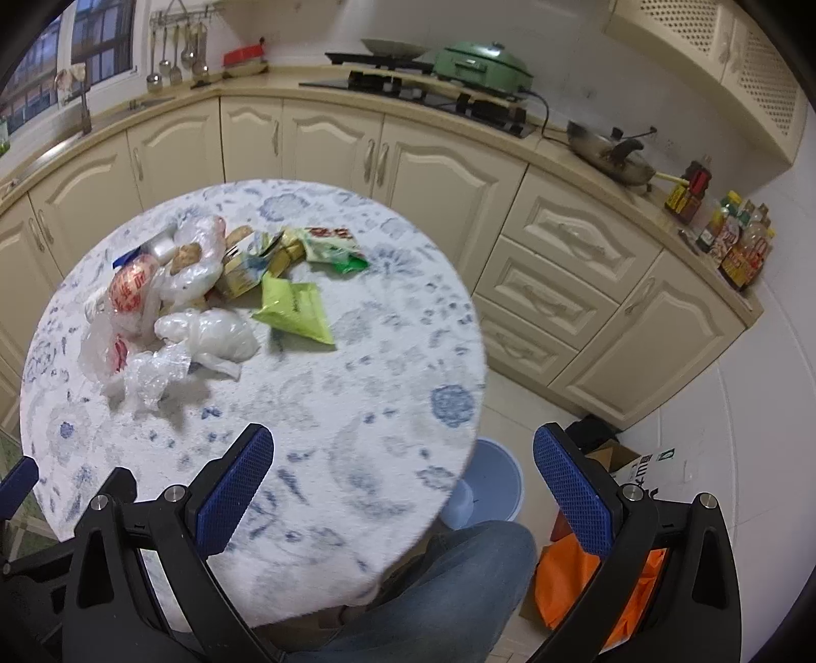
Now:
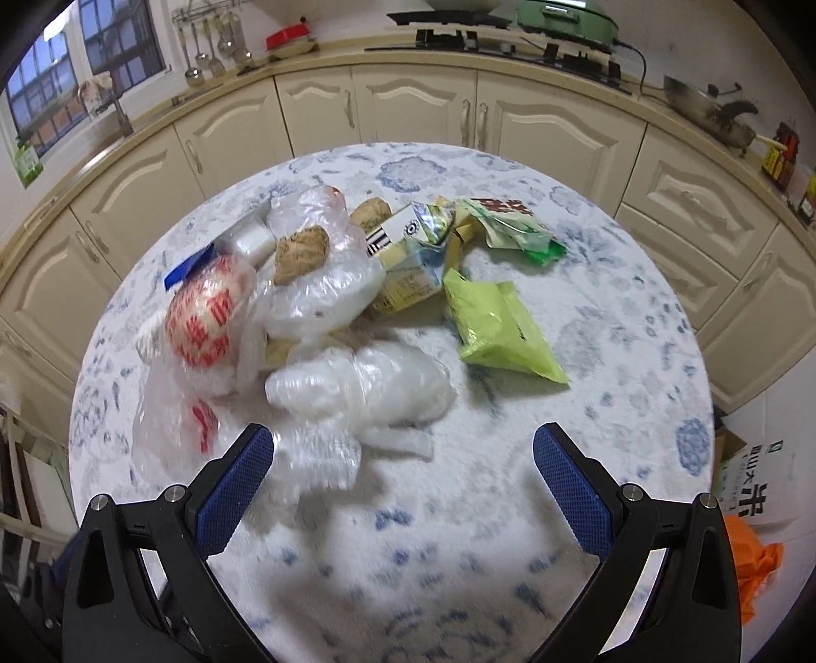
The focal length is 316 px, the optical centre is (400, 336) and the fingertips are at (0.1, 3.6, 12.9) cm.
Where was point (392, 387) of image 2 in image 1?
[214, 329]
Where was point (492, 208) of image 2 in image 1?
[316, 234]
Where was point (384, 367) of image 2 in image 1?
[212, 319]
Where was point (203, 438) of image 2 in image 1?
[119, 364]
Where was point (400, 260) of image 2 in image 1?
[237, 264]
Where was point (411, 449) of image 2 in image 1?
[225, 371]
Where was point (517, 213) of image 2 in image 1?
[335, 238]
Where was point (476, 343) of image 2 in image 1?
[263, 310]
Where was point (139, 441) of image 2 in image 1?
[78, 368]
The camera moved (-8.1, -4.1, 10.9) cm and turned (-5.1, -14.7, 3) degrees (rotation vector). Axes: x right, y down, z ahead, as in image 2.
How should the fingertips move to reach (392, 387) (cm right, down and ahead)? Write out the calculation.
In image 1: (214, 329)
Lens distortion: too large to triangulate
Estimated depth: about 13.4 cm
Right of the camera = (x - centre x) * depth / focal length = (392 - 400) * 13.4 / 316 = -0.3 cm
Down from the camera = (y - centre y) * depth / focal length = (387 - 336) * 13.4 / 316 = 2.2 cm
From the fingertips = (right, down, depth) - fingertips = (-0.3, 2.2, 13.4) - (0.1, 3.6, 12.9) = (-0.4, -1.4, 0.5) cm
Between the fingers? maybe
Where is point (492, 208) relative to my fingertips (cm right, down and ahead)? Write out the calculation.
In image 1: (316, 234)
Lens distortion: too large to triangulate
Estimated depth: about 21.0 cm
Right of the camera: about 6.7 cm
Down from the camera: about -9.3 cm
From the fingertips = (right, down, depth) - fingertips = (6.7, -9.3, 21.0) - (0.1, 3.6, 12.9) = (6.6, -12.9, 8.1) cm
Between the fingers? no
